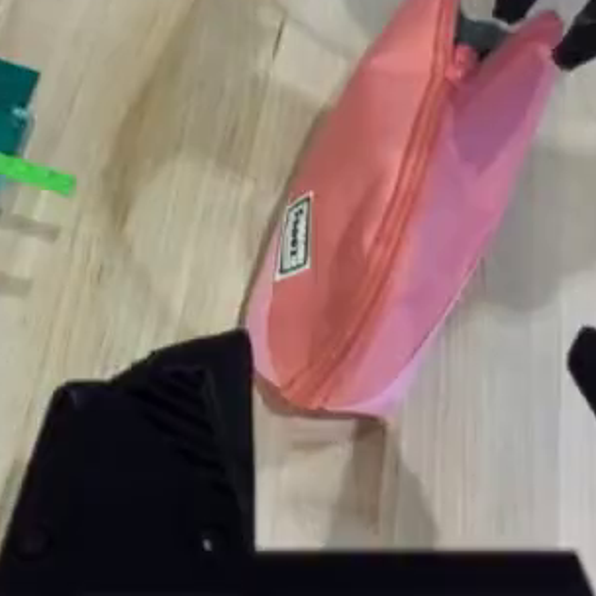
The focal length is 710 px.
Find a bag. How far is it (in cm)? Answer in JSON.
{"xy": [402, 183], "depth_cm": 27.0}
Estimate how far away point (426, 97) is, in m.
0.281
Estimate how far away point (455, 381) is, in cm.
35.0
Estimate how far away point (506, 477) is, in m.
0.339
